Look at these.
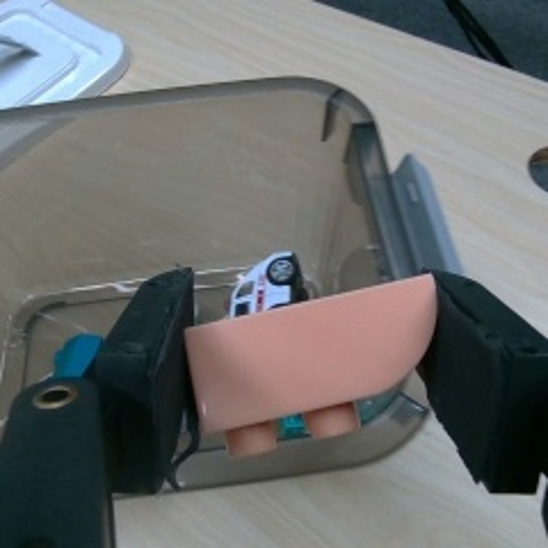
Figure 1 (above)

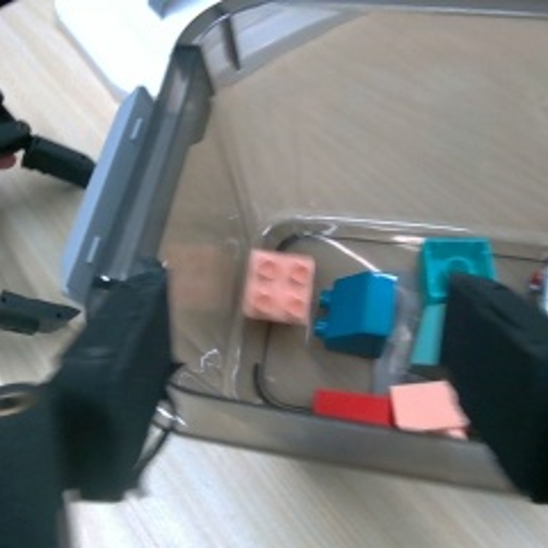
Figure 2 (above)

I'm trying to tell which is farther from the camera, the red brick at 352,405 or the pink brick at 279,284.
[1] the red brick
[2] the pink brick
2
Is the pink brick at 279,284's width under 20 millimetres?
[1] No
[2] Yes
1
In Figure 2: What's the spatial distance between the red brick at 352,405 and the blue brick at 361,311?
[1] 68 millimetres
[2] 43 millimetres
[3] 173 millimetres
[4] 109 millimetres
2
